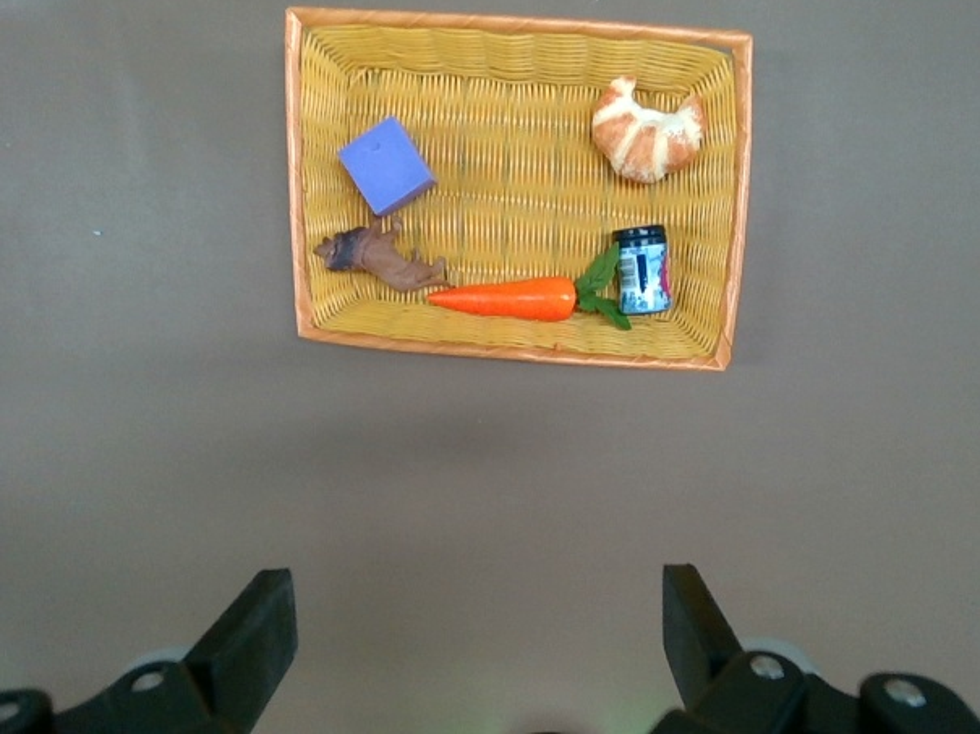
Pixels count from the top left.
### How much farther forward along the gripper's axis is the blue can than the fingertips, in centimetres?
roughly 41cm

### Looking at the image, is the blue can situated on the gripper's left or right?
right

